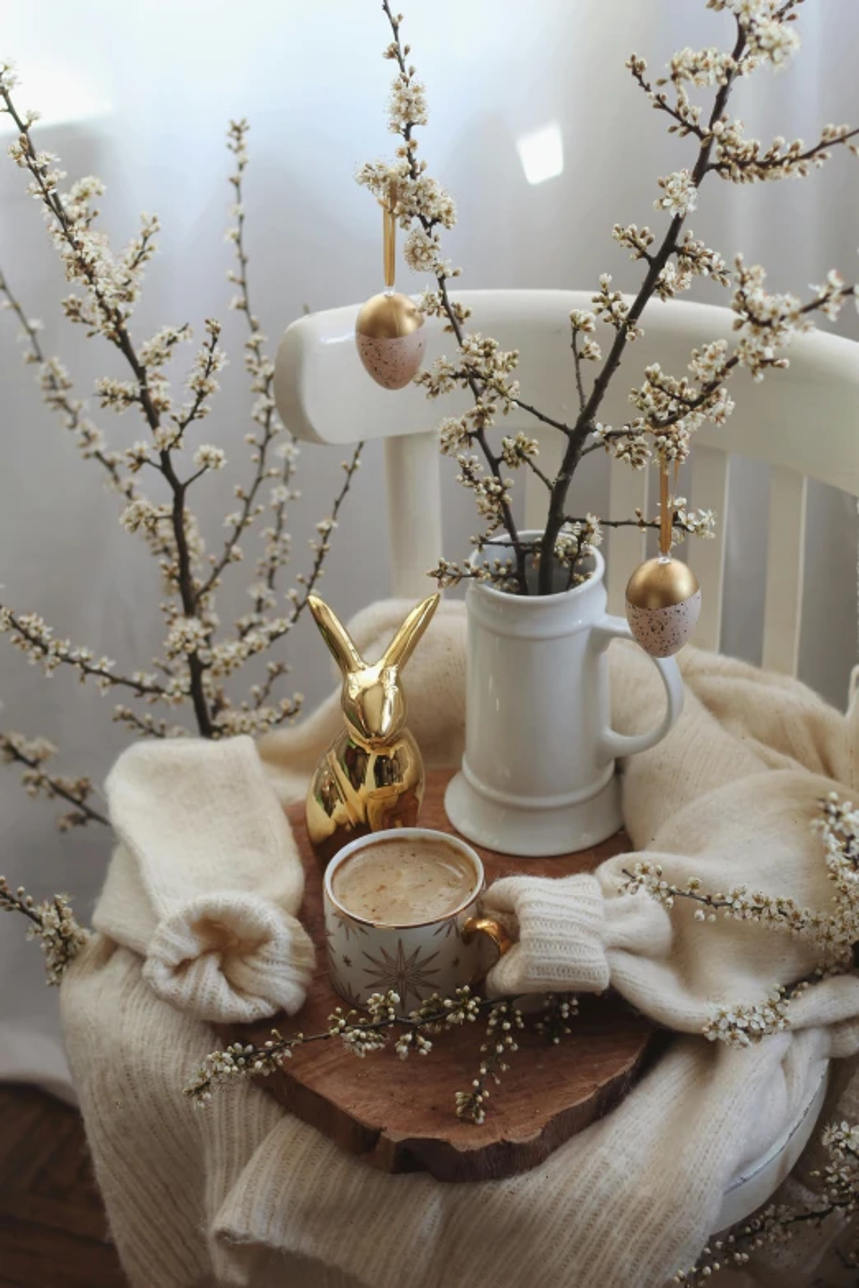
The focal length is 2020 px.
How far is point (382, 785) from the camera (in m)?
1.181
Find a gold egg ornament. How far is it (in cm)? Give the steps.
Position in the image: (390, 319)
Endpoints: (389, 185), (392, 389)
Span in pixels = sqrt((392 - 389)^2 + (389 - 185)^2) = 204 px
Actual span: about 10.9 cm
Depth = focal length * actual span / span in pixels = 2020 * 10.9 / 204 = 107.9 cm
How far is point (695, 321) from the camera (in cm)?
127.5
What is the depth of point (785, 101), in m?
1.421
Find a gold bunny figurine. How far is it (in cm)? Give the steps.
Position in the image: (369, 739)
Endpoints: (356, 838), (418, 604)
Span in pixels = sqrt((418 - 356)^2 + (838 - 604)^2) = 242 px
Actual span: about 14.2 cm
Depth = focal length * actual span / span in pixels = 2020 * 14.2 / 242 = 118.5 cm
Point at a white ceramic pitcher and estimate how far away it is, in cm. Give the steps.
Position in the image: (543, 721)
Endpoints: (530, 856), (537, 533)
Span in pixels = sqrt((537 - 530)^2 + (856 - 533)^2) = 323 px
Actual span: about 19.0 cm
Depth = focal length * actual span / span in pixels = 2020 * 19.0 / 323 = 118.8 cm
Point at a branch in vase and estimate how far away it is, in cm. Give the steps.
Position in the image: (632, 316)
Endpoints: (538, 588), (741, 30)
Span in pixels = sqrt((741 - 538)^2 + (588 - 30)^2) = 594 px
Actual span: about 30.1 cm
Depth = focal length * actual span / span in pixels = 2020 * 30.1 / 594 = 102.4 cm
